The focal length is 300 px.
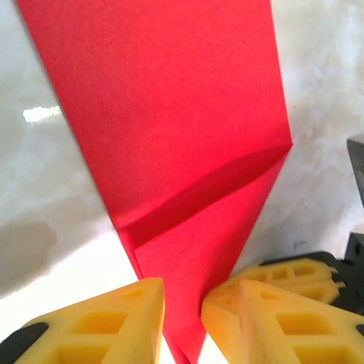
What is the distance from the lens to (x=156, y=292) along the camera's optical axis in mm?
82

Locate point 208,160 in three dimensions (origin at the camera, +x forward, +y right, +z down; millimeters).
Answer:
(132, 12, -10)

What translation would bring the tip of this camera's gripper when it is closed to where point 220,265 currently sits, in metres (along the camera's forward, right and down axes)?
(0.057, 0.013, 0.007)

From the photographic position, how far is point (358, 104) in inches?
7.60

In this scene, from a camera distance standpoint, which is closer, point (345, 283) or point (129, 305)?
point (129, 305)

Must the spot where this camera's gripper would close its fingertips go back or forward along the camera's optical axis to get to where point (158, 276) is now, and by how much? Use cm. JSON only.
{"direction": "forward", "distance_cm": 3.7}

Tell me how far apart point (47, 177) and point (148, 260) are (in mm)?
53

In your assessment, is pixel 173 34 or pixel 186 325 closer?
pixel 173 34

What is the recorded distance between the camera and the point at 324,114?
17.3 cm

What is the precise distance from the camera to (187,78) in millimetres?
118

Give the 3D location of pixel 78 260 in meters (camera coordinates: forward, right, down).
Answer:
(0.109, -0.037, 0.028)

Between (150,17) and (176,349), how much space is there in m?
0.146

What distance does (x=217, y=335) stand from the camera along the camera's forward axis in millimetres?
131

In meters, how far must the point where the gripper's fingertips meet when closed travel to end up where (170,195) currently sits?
0.045

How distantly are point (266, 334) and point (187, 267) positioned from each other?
8.0cm

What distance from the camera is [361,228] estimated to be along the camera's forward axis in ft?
0.776

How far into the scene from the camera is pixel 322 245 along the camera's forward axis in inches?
8.08

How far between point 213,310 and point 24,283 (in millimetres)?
79

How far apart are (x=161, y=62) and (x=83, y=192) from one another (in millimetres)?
54

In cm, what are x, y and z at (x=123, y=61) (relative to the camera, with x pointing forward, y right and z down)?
(10.3, -2.0, -4.1)

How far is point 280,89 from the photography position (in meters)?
0.148

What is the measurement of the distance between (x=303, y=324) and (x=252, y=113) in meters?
0.098

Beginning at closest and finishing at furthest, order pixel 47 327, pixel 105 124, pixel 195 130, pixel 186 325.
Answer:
1. pixel 47 327
2. pixel 105 124
3. pixel 195 130
4. pixel 186 325

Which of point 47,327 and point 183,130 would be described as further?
point 183,130

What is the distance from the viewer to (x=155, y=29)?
0.106 metres

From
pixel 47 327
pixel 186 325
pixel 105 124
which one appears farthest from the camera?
pixel 186 325

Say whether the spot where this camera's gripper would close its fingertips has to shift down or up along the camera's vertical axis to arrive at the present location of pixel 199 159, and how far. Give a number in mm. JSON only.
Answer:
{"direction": "up", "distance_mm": 45}
